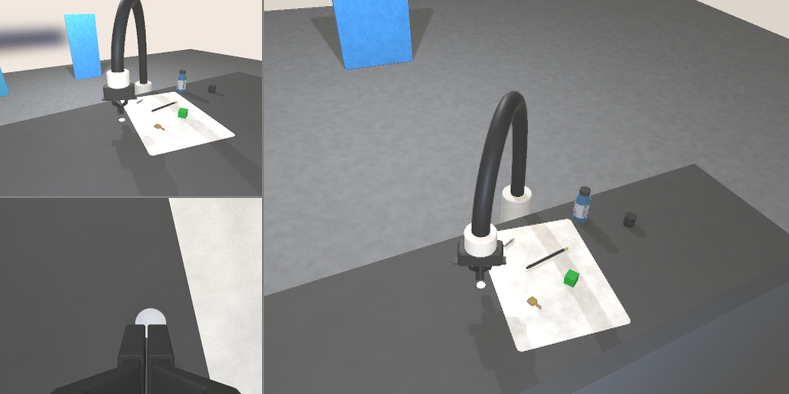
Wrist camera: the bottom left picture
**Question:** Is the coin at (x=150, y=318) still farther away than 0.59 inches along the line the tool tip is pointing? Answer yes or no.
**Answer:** yes

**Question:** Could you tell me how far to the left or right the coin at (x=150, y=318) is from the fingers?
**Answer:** 0.1 inches right.

